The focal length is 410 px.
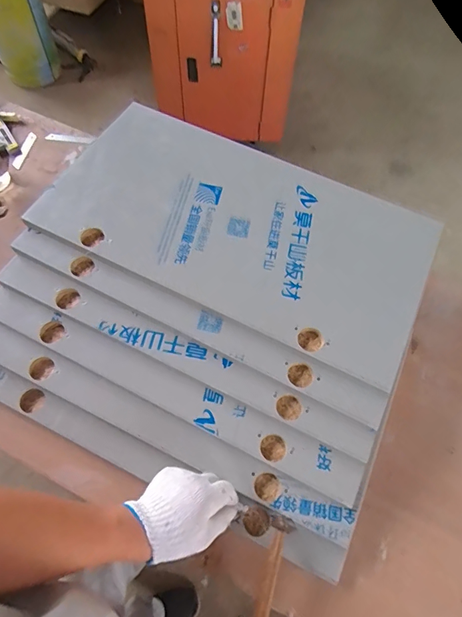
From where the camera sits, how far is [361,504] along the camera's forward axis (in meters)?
0.568

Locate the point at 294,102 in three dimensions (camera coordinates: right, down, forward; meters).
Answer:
(0.333, -1.075, 2.166)

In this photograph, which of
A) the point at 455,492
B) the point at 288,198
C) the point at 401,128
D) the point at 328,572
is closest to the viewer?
the point at 328,572

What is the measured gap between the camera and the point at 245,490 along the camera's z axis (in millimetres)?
553

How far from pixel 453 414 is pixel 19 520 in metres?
0.608

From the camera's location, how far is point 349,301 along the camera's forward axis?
607 millimetres

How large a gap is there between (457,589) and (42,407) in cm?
62.3

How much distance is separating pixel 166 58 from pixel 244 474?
1.647 m

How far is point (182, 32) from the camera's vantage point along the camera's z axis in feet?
5.118

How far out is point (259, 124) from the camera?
6.181 feet

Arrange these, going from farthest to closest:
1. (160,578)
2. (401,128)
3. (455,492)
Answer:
(401,128), (160,578), (455,492)

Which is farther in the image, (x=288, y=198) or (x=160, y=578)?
(x=160, y=578)

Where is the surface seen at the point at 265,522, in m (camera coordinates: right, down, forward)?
(0.046, 0.287, 0.554)

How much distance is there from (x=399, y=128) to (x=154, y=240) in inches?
81.76

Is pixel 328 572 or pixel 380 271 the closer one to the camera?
pixel 328 572

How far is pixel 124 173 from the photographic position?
2.339 feet

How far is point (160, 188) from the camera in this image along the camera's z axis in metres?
0.697

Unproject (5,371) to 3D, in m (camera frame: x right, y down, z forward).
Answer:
(-0.344, 0.096, 0.631)

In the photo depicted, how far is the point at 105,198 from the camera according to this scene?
0.689 m

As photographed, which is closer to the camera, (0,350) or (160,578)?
(0,350)

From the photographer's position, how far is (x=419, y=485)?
1.924ft

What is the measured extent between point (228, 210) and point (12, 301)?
14.66 inches

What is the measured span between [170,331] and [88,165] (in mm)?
349
